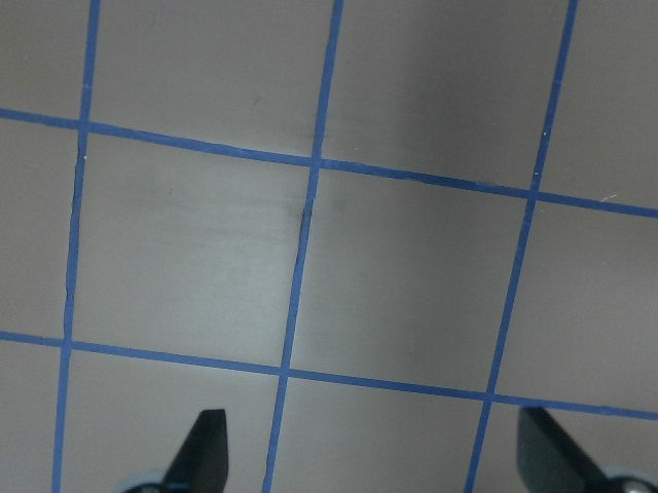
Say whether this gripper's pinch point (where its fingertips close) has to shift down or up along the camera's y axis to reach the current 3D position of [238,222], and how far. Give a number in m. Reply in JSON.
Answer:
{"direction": "up", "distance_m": 0.084}

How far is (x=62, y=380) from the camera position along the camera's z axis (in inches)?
20.88

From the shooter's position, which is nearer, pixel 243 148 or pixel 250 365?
pixel 243 148

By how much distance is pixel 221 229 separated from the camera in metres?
0.512

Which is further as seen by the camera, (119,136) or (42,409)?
(42,409)

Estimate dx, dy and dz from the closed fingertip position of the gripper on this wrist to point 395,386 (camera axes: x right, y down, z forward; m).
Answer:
(0.059, 0.105, 0.390)

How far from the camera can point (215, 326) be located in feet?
1.734

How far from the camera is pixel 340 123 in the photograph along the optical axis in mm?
501

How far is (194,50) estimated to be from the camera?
48.3 cm

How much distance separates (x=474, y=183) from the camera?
20.36 inches

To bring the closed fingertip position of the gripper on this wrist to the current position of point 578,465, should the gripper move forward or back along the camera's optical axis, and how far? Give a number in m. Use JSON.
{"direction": "back", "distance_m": 0.049}

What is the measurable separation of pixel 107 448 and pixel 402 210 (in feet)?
1.419

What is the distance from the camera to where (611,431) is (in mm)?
571

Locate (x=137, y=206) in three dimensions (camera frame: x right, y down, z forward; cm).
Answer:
(-20.8, -4.1, 50.5)

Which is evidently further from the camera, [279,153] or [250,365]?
[250,365]

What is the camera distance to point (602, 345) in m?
0.554

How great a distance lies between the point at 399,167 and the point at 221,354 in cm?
28.6

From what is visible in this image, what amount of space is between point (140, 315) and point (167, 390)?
0.300ft

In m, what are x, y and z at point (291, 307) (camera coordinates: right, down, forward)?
(-0.047, 0.069, 0.529)

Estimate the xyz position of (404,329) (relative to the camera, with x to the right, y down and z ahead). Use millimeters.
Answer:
(80, 95, 539)

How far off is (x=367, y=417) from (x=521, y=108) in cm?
38.6

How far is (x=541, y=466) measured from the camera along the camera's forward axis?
129mm

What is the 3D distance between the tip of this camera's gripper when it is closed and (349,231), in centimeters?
36.6

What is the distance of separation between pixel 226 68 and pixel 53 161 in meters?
0.205

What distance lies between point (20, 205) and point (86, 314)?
13.4cm
